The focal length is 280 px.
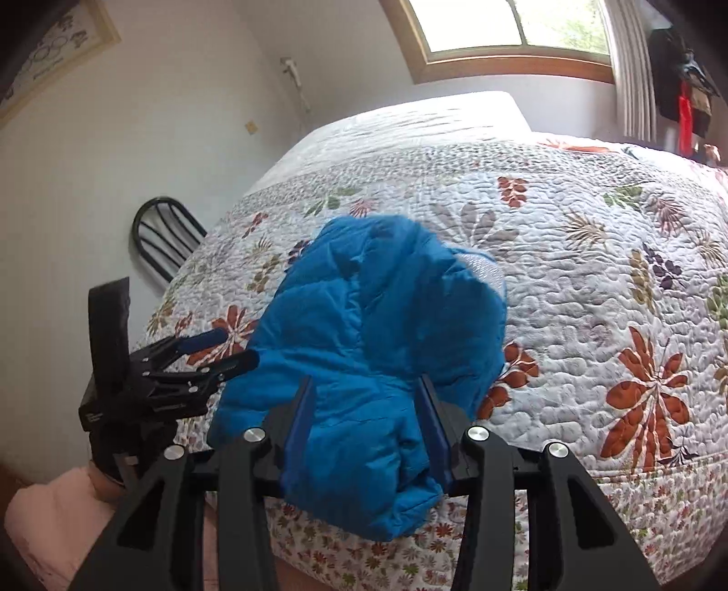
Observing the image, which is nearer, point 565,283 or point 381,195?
point 565,283

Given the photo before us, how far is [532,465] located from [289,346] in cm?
19.8

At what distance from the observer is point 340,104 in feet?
5.424

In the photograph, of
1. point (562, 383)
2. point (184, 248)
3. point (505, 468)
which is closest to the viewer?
point (505, 468)

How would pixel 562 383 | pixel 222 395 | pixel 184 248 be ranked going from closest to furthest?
pixel 562 383 → pixel 222 395 → pixel 184 248

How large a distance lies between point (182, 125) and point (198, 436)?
161.4 cm

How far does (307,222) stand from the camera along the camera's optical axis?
55.5 centimetres

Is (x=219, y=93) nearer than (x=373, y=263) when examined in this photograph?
No

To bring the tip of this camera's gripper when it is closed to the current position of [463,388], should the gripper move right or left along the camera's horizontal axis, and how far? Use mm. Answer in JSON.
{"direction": "right", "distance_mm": 60}

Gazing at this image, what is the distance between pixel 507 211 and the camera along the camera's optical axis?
0.360 m

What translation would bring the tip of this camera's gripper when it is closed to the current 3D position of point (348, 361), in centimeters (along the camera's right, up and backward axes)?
(-1.2, 0.1, -6.3)

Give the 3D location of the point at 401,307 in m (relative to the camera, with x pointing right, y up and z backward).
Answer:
(0.026, 0.002, -0.194)

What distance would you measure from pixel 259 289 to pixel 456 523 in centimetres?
45.2

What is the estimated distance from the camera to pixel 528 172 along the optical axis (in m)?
0.398

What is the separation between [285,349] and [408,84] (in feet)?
6.587

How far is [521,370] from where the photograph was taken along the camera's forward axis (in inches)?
8.98

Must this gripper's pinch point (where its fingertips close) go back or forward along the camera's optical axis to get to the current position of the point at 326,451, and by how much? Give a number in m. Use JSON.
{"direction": "forward", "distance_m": 0.028}

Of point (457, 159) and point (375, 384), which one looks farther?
point (457, 159)

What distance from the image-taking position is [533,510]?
0.182ft

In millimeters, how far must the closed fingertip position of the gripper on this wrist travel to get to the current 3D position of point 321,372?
73

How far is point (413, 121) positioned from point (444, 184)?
52.3cm

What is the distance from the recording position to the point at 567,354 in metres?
0.215

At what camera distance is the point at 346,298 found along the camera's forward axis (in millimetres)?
218

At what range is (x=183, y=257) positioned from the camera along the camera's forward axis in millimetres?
1188

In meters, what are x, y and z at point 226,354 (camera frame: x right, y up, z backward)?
(-0.218, -0.070, -0.402)

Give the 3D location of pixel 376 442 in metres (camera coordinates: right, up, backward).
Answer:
(0.007, -0.078, -0.151)

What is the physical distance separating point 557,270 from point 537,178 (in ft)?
0.752
